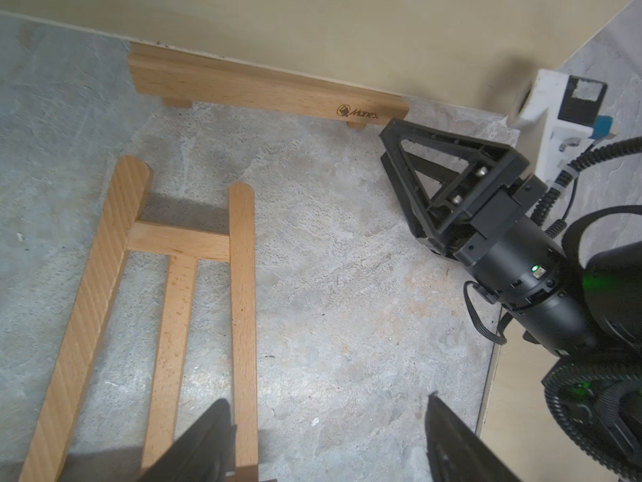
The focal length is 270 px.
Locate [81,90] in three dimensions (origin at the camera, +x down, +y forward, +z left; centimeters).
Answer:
(-9.4, 19.2, 16.1)

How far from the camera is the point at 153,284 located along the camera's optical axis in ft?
0.691

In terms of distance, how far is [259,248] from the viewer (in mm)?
238

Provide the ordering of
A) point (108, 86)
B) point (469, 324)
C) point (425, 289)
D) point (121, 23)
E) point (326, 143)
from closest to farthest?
point (121, 23) < point (108, 86) < point (326, 143) < point (425, 289) < point (469, 324)

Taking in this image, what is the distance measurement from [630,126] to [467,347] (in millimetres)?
489

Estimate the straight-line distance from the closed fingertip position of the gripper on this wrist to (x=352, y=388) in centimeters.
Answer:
20.7

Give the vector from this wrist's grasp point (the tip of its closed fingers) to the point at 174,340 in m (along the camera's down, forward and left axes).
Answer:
(0.016, 0.109, 0.113)

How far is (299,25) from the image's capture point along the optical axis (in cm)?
16.8

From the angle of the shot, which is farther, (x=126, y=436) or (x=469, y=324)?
(x=469, y=324)

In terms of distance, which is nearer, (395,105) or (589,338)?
(589,338)

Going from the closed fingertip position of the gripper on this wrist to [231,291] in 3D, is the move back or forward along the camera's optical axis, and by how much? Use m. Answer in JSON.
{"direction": "forward", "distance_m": 0.110}

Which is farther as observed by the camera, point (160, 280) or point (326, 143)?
point (326, 143)

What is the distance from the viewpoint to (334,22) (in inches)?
6.65

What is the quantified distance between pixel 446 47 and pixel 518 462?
51.7 cm

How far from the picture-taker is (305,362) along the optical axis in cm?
25.7

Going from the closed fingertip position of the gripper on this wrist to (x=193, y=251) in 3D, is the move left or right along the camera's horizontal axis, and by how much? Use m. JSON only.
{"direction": "left", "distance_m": 0.093}

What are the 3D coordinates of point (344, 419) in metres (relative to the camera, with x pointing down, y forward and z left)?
(0.174, 0.274, -0.025)

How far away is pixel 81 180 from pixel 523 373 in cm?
54.1

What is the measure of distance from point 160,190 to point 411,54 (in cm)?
20.7

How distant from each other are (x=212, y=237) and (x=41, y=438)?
154 millimetres

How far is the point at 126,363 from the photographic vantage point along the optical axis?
0.672ft

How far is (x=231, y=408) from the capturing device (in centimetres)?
23.0

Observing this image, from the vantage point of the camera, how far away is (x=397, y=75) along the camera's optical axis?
0.209 metres

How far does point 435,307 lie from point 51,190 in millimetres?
356

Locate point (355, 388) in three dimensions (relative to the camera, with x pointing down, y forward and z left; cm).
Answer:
(14.6, 27.8, -3.7)

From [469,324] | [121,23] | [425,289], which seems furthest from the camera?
[469,324]

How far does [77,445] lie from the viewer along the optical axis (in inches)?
7.67
